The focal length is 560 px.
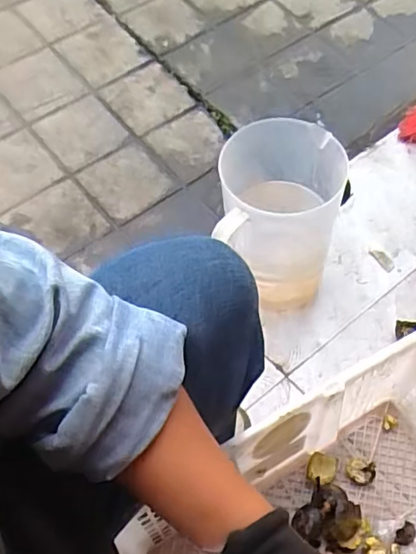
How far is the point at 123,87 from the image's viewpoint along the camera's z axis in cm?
125.2

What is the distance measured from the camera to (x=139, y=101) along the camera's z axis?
1219 millimetres

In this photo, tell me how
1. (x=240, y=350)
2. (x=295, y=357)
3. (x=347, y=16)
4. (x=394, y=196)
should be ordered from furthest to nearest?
(x=347, y=16)
(x=394, y=196)
(x=295, y=357)
(x=240, y=350)

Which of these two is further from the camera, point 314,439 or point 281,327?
point 281,327

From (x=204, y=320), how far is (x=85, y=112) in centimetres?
91.0

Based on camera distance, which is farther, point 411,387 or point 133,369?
point 411,387

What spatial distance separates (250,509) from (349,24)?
1245mm

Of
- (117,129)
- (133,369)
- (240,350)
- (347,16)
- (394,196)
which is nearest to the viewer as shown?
(133,369)

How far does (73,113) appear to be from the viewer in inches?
47.73

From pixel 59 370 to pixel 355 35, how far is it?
1213 millimetres

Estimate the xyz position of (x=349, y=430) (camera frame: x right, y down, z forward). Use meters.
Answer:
(0.206, 0.225, 0.774)

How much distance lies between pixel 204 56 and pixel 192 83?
0.100 metres

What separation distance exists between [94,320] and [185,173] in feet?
2.658

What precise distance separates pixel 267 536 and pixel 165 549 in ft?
1.365

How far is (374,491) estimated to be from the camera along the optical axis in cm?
72.6

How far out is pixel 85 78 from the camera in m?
1.266

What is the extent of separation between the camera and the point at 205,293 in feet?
1.354

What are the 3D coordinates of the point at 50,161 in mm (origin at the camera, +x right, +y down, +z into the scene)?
(-291, -211, 1142)

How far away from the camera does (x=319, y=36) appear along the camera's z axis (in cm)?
130.9

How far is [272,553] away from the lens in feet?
1.111

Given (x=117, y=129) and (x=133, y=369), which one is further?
(x=117, y=129)

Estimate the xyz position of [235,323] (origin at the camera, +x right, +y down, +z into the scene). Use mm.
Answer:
(21, 36, 417)

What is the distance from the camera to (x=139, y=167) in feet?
3.769
